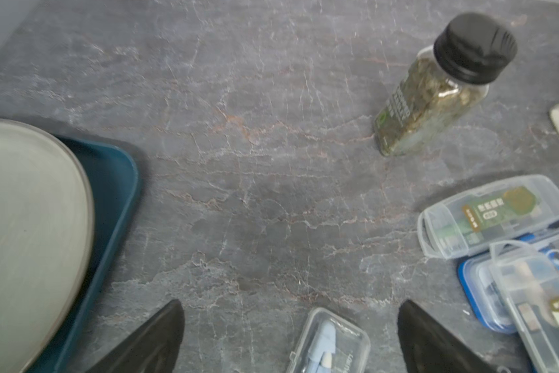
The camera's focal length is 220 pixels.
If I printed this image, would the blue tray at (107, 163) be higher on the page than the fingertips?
yes

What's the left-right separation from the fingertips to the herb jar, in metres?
0.097 m to the right

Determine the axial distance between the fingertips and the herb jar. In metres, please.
0.085 m

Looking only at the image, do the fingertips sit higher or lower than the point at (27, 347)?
higher

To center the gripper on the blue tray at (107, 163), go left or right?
left

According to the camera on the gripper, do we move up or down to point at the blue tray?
up

